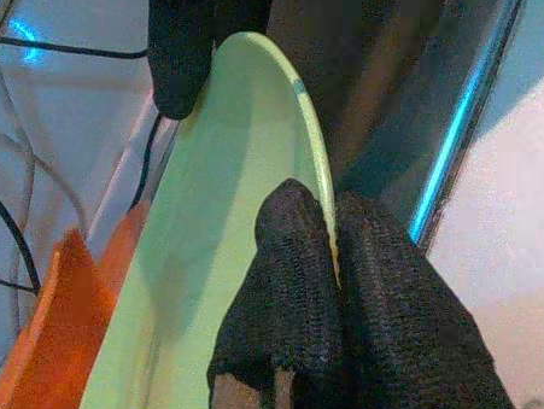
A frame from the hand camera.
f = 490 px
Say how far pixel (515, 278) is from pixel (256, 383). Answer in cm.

approx. 5.1 cm

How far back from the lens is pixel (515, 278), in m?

approx. 0.085 m

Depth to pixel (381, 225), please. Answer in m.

approx. 0.084 m

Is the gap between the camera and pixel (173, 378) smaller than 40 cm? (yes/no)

yes

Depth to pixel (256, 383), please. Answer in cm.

approx. 6.2 cm

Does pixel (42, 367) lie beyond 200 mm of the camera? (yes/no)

yes

